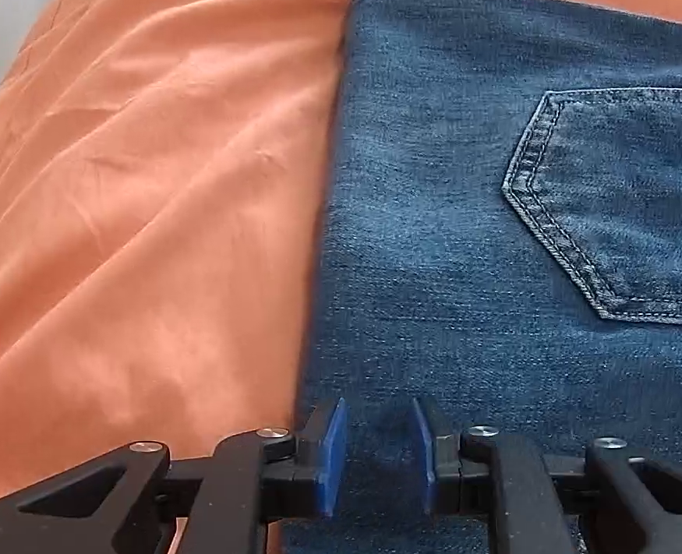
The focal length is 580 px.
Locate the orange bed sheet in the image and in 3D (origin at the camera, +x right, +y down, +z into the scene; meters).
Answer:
(104, 152), at (-0.102, -0.053, 0.229)

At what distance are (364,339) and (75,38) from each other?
0.24m

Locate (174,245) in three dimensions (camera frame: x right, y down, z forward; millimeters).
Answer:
(-62, -11, 207)

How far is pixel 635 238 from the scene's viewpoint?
18.1cm

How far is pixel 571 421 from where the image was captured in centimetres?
15.6

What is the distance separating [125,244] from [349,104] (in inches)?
4.08

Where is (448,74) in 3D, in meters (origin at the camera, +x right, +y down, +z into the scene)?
(0.045, -0.087, 0.233)

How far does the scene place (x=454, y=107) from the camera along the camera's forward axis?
22.2 cm

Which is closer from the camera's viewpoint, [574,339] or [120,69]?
[574,339]

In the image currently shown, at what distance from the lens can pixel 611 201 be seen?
0.19 metres

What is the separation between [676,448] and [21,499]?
169 mm

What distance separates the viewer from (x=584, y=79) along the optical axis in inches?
8.93

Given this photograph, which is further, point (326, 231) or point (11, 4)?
point (11, 4)

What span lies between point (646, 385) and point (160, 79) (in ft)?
0.79

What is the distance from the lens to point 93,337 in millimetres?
190

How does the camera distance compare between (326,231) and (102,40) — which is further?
(102,40)

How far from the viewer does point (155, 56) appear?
0.861 feet

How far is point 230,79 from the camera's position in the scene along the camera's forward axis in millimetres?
254
